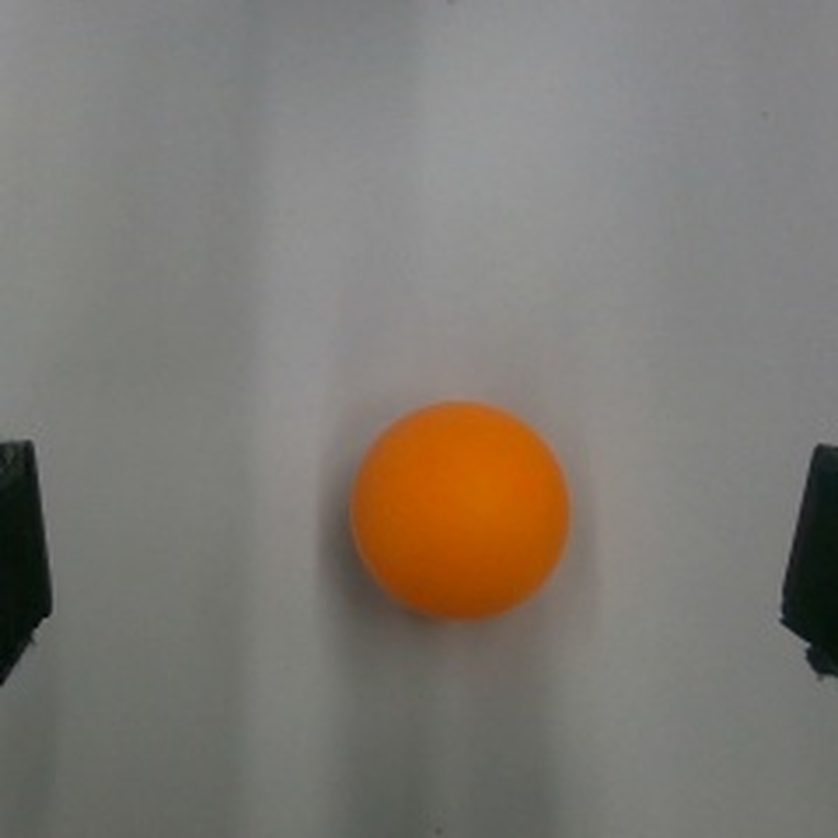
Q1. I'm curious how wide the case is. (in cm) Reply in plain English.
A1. I can't find the case in this picture.

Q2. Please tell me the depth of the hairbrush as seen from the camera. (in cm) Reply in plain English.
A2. No hairbrush in view, so I can't say.

Q3. Measure the width of the ball from the image. (in cm) Reply in plain English.
A3. 3.9 cm wide.

